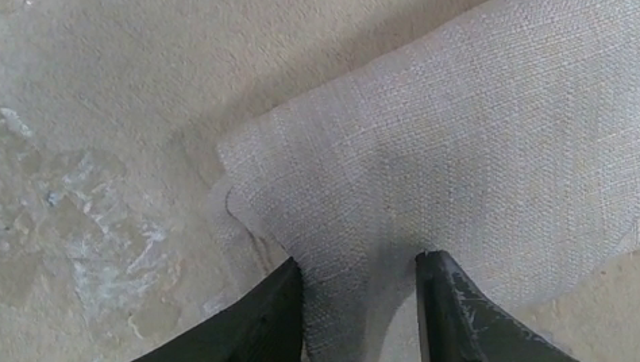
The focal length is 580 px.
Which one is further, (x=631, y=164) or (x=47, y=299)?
(x=47, y=299)

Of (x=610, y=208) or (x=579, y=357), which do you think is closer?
(x=610, y=208)

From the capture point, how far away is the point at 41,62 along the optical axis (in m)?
0.150

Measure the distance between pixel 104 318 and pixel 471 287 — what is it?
105 mm

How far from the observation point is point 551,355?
8.3 centimetres

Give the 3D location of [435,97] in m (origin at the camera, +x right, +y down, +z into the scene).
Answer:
(0.027, -0.019, 0.134)

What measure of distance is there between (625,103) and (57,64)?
142 mm

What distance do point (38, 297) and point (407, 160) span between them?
4.18 inches

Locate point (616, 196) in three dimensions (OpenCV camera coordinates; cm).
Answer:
(8.0, 0.4, 14.8)

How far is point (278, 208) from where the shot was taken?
0.136 m

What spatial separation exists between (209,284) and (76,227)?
0.124 feet

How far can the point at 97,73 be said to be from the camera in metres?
0.152

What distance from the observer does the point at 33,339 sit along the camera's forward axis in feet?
0.558

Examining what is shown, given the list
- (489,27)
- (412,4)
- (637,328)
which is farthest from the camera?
(637,328)

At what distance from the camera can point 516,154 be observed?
13.9 centimetres

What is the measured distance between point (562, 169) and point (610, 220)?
2.4cm

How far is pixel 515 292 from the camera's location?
0.513ft

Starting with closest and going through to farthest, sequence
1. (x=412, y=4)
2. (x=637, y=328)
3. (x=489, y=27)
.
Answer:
1. (x=489, y=27)
2. (x=412, y=4)
3. (x=637, y=328)

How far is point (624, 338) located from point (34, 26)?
0.205 metres

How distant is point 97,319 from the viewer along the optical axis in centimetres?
17.1

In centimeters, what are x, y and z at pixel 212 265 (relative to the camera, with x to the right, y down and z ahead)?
(-2.9, 2.4, 17.0)

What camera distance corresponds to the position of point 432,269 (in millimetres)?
137

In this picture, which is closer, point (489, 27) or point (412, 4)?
point (489, 27)
